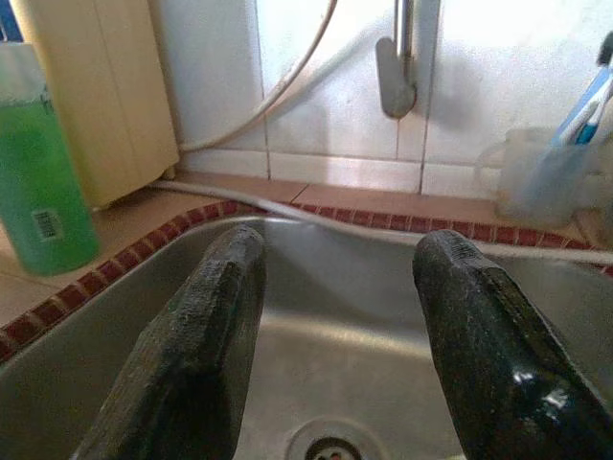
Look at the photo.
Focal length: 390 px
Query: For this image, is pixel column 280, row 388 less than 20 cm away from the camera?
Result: no
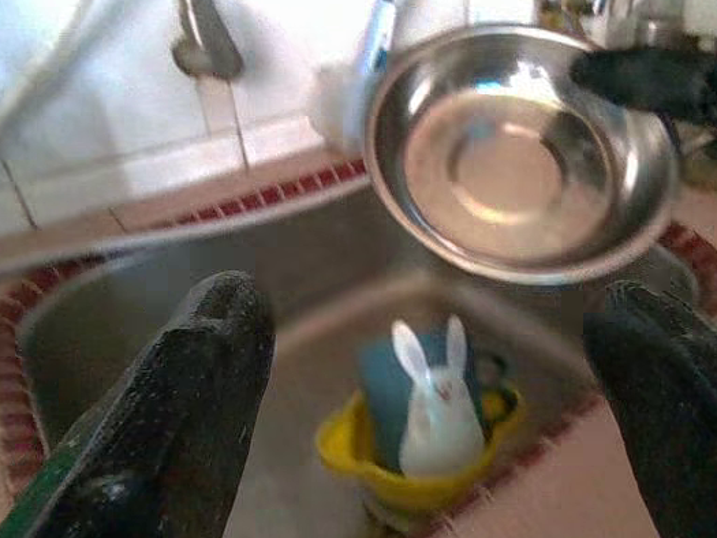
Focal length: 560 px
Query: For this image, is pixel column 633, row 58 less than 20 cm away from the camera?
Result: no
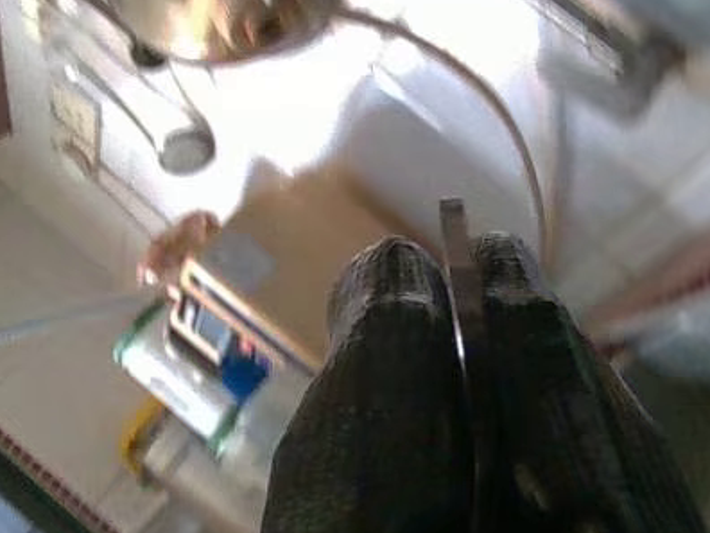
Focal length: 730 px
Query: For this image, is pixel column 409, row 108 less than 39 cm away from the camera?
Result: no
